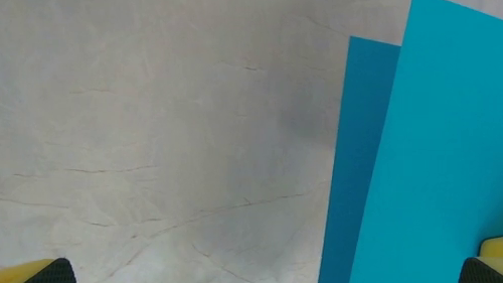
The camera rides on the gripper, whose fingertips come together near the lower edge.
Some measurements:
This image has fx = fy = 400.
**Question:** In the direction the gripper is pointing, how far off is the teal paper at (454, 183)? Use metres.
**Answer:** 0.067 metres

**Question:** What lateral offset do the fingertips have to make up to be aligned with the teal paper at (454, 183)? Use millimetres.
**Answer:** right 79 millimetres

